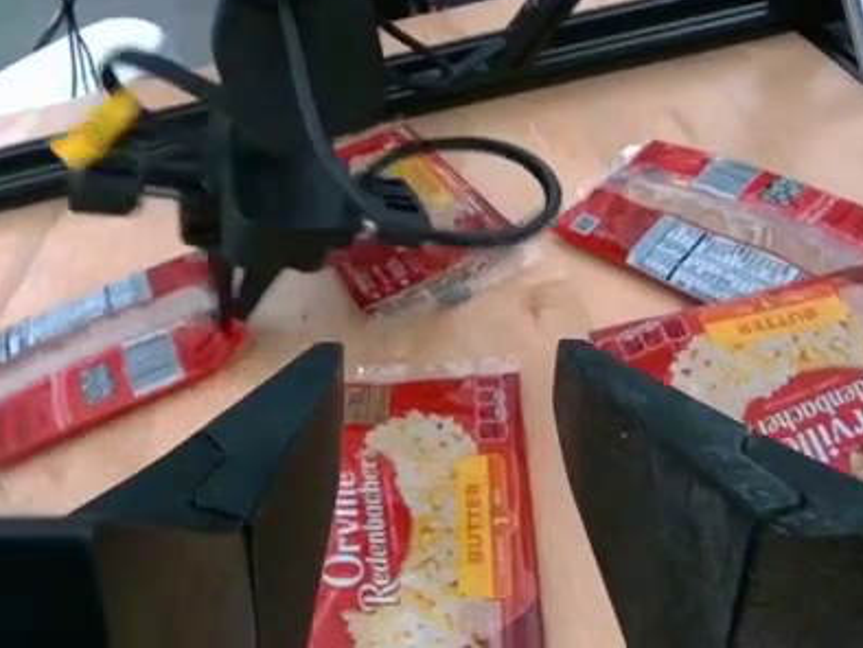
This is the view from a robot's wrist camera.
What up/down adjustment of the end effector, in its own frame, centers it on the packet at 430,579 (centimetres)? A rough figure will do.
You'd move 16 cm down.

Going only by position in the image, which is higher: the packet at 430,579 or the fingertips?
The fingertips are higher in the image.

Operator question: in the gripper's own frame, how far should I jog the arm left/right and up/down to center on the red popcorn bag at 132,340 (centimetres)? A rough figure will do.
You'd move 16 cm left and 13 cm down.

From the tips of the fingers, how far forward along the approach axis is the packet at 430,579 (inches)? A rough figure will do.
5 in along the approach axis.

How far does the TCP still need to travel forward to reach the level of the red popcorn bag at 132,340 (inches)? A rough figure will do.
Close to 11 in.

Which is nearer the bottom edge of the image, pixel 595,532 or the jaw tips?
Pixel 595,532 is closer to the bottom edge than the jaw tips.

